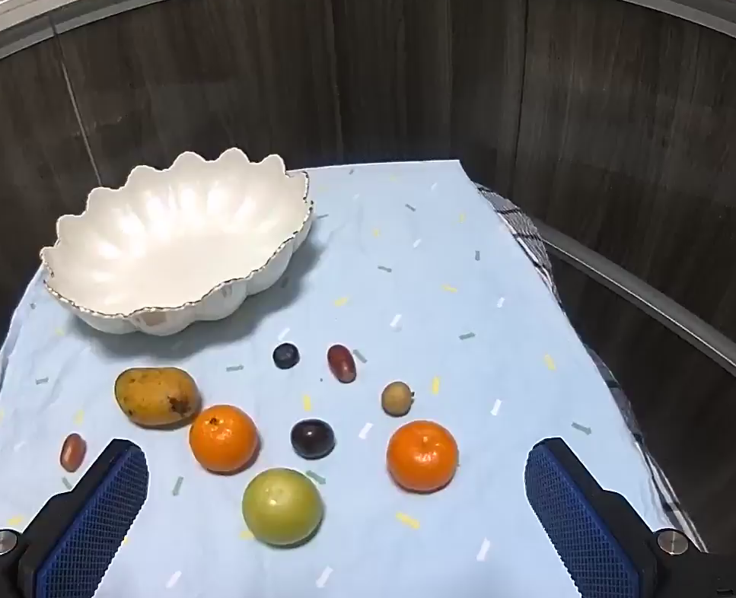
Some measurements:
nearer of pixel (296, 112) and pixel (409, 459) = pixel (409, 459)
pixel (567, 388) distance from lens = 33.3 cm
more distant of pixel (243, 103) / pixel (339, 477) = pixel (243, 103)
pixel (256, 502) observed depth = 24.4 cm
camera-to-pixel (137, 197) distance = 50.2 cm
pixel (137, 197)–pixel (339, 477) distance = 40.9 cm
